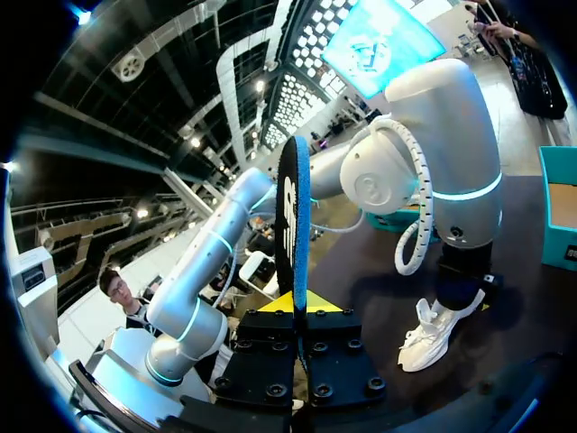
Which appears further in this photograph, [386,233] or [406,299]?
[386,233]

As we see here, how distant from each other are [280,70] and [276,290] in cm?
737.6

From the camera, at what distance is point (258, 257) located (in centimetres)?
239.2

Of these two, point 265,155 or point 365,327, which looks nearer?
point 365,327

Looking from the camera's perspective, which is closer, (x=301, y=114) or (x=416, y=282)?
(x=416, y=282)

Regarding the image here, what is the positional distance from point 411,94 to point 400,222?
2.031 ft

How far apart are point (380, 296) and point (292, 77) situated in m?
7.787

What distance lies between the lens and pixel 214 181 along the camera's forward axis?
6.937 meters

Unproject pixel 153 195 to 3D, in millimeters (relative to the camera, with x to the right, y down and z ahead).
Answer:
(-5068, -914, 5037)

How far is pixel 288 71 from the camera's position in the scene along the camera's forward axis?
5.593 meters

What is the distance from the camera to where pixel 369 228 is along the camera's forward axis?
35.85 inches

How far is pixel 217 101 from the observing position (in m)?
4.433

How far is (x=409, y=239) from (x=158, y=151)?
6.323 metres

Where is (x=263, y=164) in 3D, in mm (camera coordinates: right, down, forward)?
(-1426, -2174, 6900)

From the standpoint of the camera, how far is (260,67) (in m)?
4.722

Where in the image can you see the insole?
(293, 226)

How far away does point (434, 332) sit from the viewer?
271 millimetres

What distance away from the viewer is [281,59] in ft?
16.670
